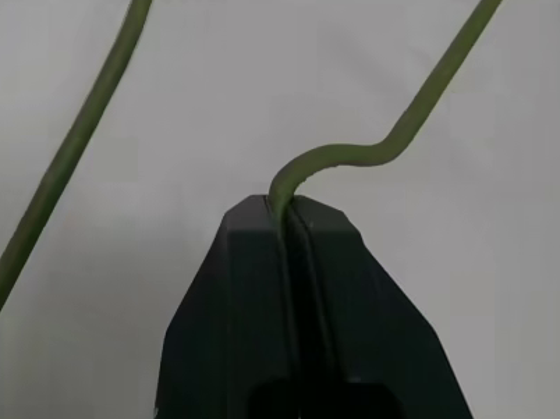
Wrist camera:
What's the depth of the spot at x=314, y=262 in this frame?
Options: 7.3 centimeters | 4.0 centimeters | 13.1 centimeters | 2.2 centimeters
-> 7.3 centimeters
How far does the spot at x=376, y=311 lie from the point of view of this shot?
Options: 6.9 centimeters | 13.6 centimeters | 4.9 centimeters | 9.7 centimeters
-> 6.9 centimeters
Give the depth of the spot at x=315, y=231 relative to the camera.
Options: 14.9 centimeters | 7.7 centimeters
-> 7.7 centimeters
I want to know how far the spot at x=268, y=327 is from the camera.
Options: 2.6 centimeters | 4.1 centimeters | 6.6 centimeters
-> 6.6 centimeters
